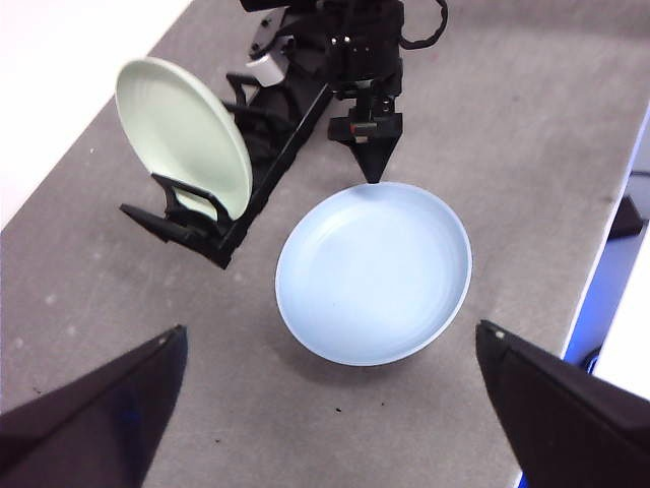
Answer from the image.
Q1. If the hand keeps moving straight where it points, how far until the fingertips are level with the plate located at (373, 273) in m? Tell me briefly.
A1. Close to 0.321 metres.

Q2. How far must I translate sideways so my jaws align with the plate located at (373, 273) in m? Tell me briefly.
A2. Roughly 0.042 metres right for the plate located at (373, 273).

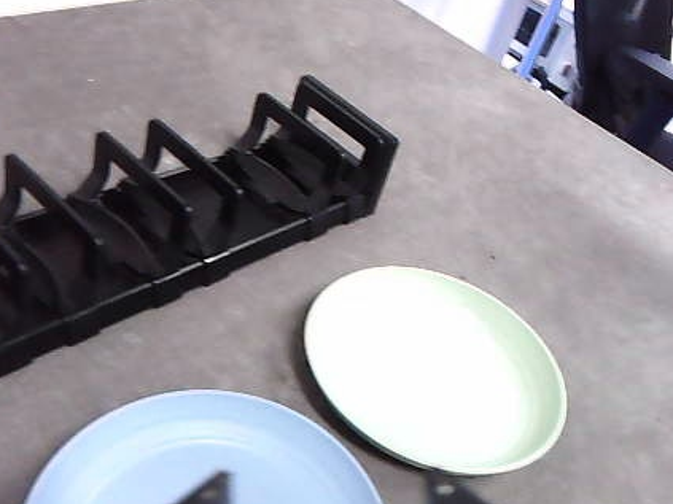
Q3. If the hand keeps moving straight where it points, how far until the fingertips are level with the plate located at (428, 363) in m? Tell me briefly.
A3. Close to 0.403 metres.

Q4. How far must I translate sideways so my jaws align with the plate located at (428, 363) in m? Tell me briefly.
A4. Roughly 0.077 metres right for the plate located at (428, 363).

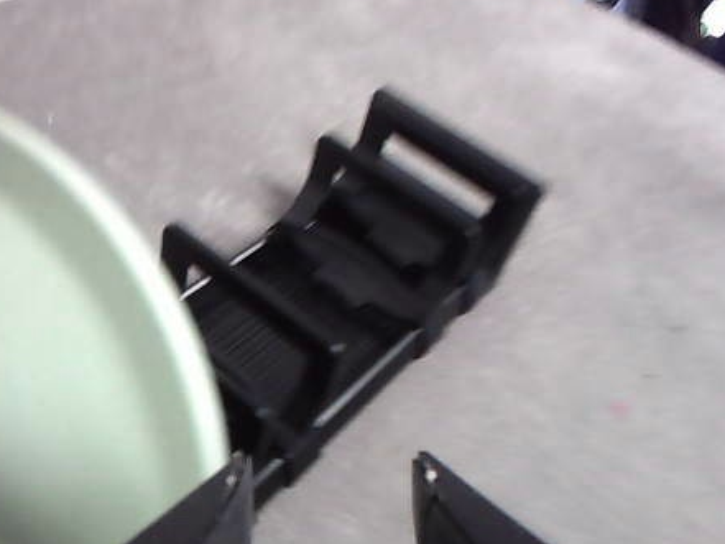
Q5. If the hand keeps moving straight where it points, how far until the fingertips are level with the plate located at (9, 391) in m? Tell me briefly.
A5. Close to 0.114 metres.

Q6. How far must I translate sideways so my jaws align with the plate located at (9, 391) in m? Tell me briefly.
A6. Roughly 0.109 metres left for the plate located at (9, 391).

